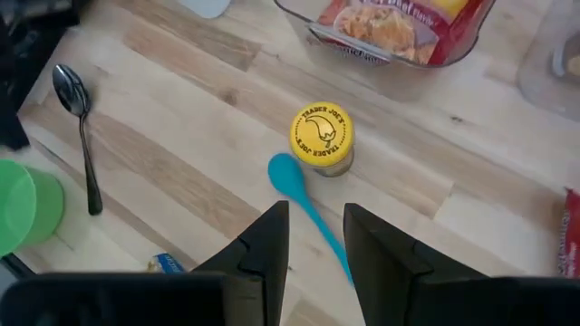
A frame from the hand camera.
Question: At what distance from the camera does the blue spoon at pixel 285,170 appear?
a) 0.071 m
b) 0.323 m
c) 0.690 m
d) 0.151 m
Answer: b) 0.323 m

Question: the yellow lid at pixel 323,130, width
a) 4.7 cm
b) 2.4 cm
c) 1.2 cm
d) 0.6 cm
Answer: a) 4.7 cm

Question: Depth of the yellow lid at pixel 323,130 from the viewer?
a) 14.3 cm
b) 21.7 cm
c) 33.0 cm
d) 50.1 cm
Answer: b) 21.7 cm

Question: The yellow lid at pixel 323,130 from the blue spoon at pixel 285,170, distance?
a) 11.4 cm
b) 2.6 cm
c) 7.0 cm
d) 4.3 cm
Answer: a) 11.4 cm

